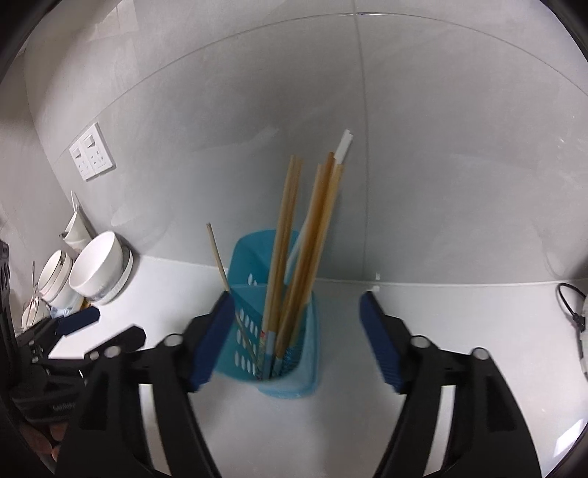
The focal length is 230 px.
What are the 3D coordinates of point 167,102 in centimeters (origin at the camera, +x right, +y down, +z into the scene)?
(-14.9, -15.7, 19.0)

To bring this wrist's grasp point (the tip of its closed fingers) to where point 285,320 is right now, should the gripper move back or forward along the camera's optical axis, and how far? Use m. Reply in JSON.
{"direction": "forward", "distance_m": 0.063}

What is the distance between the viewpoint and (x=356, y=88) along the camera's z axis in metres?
0.15

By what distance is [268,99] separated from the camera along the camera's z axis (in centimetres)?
17.8

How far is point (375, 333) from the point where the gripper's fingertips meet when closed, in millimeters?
51

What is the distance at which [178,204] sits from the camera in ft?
1.01

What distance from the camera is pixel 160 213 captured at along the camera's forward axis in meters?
0.33

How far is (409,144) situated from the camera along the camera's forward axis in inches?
6.99

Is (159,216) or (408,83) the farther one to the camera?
(159,216)

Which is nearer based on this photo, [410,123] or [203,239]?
[410,123]

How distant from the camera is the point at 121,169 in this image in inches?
10.96

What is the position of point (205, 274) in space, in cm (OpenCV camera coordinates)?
(-17.6, 6.6, 40.0)

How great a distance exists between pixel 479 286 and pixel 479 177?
0.21 meters

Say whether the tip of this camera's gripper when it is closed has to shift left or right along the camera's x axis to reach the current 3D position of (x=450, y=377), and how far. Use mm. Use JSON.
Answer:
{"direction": "right", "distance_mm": 58}

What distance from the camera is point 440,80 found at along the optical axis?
0.412ft

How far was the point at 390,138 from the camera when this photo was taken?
0.18m

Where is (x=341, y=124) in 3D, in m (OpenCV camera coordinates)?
(0.038, -0.104, 0.182)

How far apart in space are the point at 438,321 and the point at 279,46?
374 mm

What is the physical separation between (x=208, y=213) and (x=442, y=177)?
0.982 ft

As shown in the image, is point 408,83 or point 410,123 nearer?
point 408,83

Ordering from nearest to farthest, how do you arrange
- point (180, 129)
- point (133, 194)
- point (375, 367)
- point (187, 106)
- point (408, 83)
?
point (408, 83), point (187, 106), point (180, 129), point (375, 367), point (133, 194)

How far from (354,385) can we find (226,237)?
27.7 centimetres

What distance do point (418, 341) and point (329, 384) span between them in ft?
0.70

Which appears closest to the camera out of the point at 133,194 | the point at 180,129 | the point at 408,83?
the point at 408,83

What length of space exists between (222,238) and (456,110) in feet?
1.14

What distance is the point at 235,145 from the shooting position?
22.0 cm

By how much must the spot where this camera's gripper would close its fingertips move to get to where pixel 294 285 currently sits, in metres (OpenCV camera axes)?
(-0.005, 0.001, 0.055)
